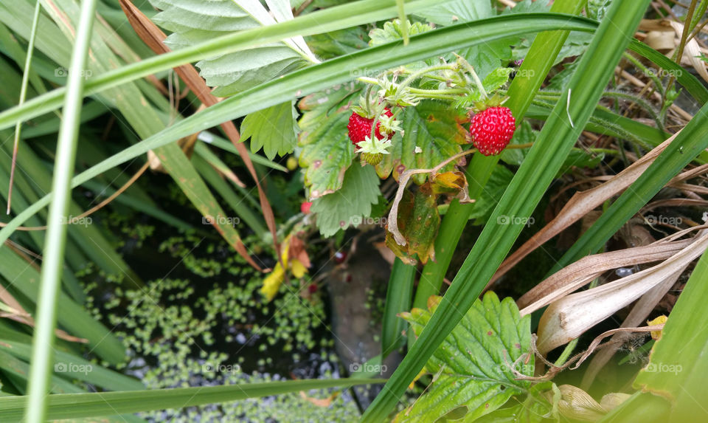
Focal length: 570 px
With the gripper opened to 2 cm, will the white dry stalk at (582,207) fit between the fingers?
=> yes
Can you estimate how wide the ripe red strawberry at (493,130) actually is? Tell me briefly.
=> To fit around the ripe red strawberry at (493,130), the fingers should spread 1.4 cm.
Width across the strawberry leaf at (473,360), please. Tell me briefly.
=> The real width of the strawberry leaf at (473,360) is roughly 4.4 cm.
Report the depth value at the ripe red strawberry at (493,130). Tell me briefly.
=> Looking through the camera, the ripe red strawberry at (493,130) is about 15.0 cm away.
